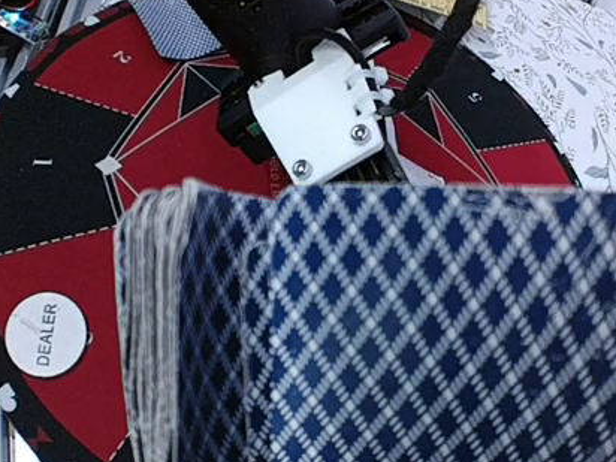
Compare the depth of the surface at (36, 239) and the surface at (349, 72); which is closer to the camera?
The surface at (349, 72).
What is the distance between the camera and the surface at (90, 356)? A rough figure will do. Say it as you would aloud.
Twenty-five centimetres.
Estimate the camera's range to the surface at (106, 238). A rough figure will do. Say it as you would aloud.
Twenty-eight centimetres.
